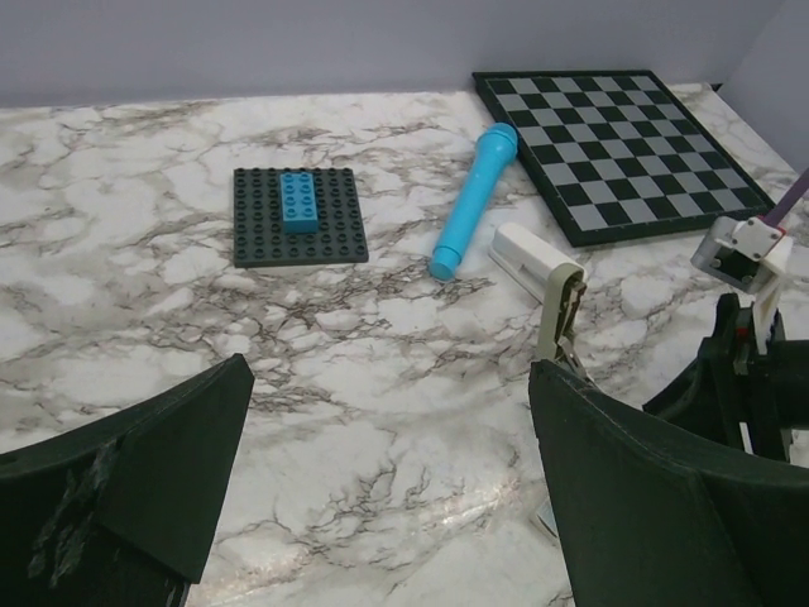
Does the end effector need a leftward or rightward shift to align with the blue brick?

Left

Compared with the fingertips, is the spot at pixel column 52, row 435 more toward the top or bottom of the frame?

Bottom

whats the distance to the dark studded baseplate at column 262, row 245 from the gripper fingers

36.0 centimeters

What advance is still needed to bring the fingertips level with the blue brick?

30.6 centimeters

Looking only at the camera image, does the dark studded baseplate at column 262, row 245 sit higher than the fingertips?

Yes

